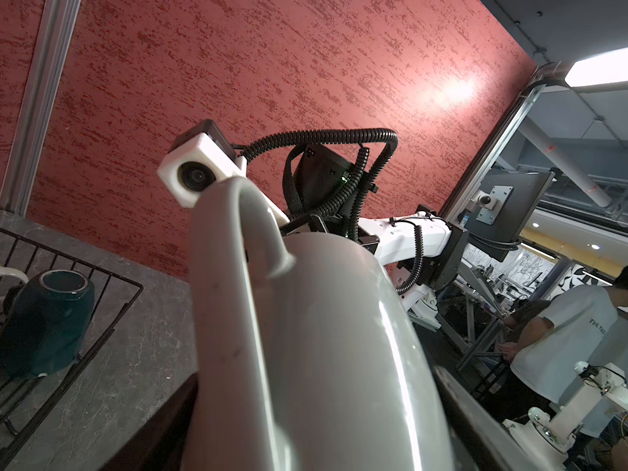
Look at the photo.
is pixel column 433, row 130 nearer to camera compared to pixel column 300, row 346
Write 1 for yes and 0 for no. 0
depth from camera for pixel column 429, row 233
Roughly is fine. 408 mm
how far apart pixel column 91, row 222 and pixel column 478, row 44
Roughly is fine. 1082 mm
